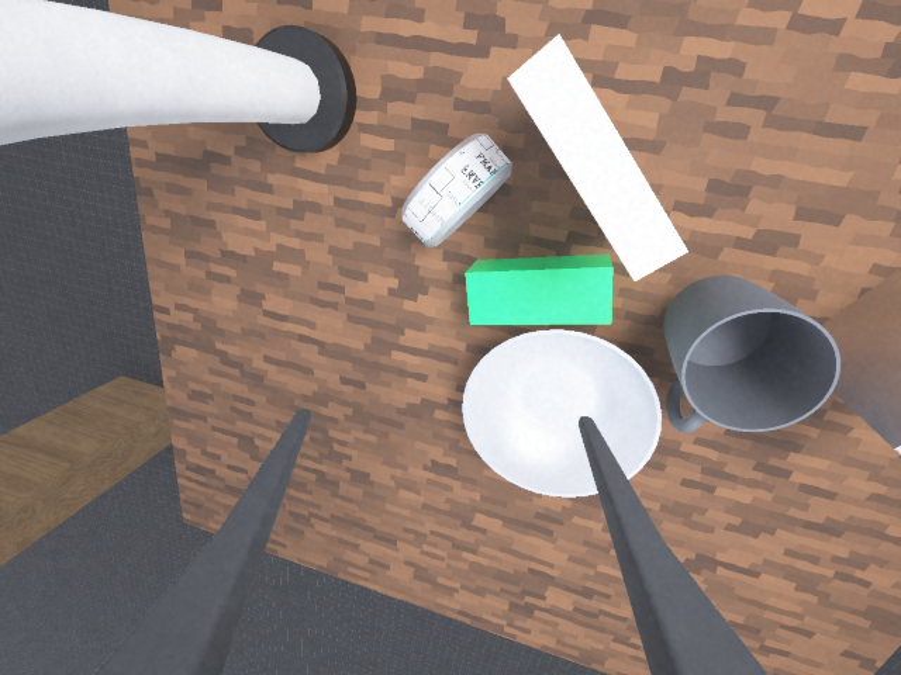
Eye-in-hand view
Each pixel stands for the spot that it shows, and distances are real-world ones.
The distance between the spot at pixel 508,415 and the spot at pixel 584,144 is 28 centimetres.
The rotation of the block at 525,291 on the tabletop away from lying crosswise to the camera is 6 degrees.
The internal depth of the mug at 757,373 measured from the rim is 9 centimetres.
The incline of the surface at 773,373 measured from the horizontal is 88 degrees.
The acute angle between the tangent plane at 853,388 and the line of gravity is 0 degrees.
